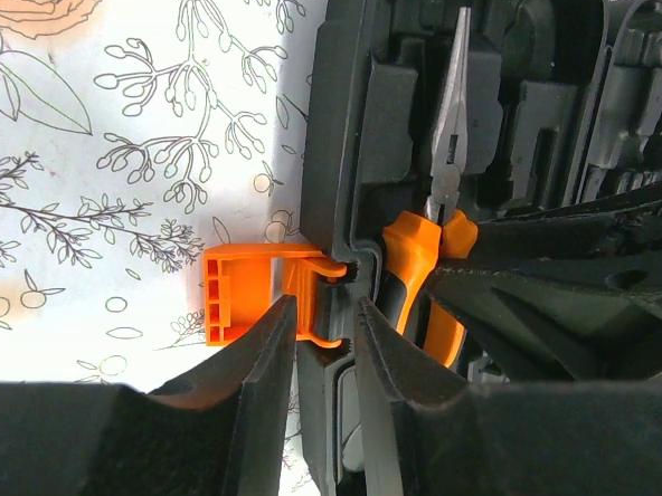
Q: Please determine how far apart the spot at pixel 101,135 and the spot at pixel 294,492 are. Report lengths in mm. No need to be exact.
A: 192
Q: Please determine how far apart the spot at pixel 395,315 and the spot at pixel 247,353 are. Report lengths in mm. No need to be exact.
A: 86
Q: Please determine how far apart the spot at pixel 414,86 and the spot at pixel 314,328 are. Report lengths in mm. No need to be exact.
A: 92
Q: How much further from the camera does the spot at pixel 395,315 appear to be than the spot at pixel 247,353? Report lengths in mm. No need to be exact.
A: 74
